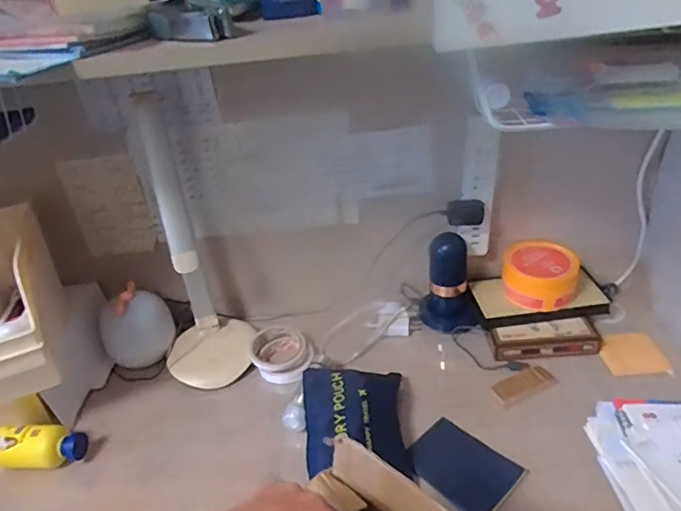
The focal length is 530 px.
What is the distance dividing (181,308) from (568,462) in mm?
670

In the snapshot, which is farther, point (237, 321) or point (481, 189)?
point (237, 321)

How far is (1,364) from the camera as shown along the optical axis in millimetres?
636

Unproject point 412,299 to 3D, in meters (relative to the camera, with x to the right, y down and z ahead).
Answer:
(0.125, 0.076, 0.913)

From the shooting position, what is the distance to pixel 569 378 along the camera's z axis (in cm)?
76.2

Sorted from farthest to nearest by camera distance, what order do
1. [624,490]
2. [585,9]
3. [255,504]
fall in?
[624,490]
[585,9]
[255,504]

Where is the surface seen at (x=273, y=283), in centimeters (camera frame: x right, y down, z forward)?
(-12.1, 5.1, 95.0)

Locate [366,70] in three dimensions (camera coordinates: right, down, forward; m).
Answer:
(0.035, -0.251, 0.715)

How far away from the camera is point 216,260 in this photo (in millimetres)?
951

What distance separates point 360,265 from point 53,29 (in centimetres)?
55.1

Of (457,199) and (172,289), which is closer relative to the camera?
(457,199)

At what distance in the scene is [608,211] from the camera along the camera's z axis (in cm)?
86.5

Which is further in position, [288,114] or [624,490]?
[288,114]

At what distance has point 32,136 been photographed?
0.70 meters

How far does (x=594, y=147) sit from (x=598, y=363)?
1.075ft

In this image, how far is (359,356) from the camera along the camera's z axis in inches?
33.90

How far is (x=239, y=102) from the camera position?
774 millimetres

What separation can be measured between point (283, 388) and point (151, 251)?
0.33 meters

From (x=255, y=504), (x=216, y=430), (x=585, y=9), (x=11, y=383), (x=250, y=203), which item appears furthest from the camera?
(x=250, y=203)

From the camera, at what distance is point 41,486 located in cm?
71.9

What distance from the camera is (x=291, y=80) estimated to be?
2.438 feet

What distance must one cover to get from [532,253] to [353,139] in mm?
338

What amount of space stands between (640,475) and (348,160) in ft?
1.82
